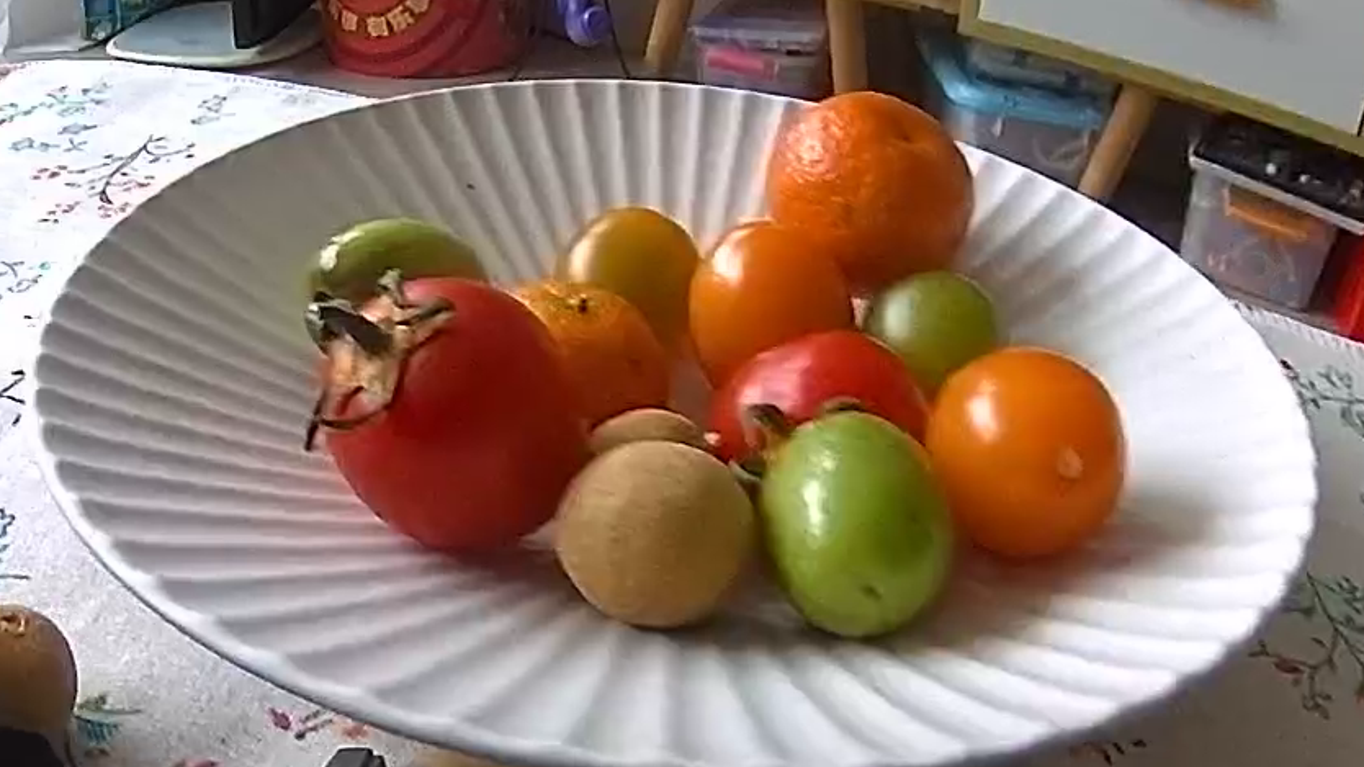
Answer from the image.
The orange tomato at <1024, 426>, compared to the white ribbed plate at <170, 352>, appears on the right side in the image.
The side of the image the green fruit at <861, 537> must move toward to reach the white ribbed plate at <170, 352> is the left.
The answer for where the green fruit at <861, 537> is vertically in the image relative to the white ribbed plate at <170, 352> is down.
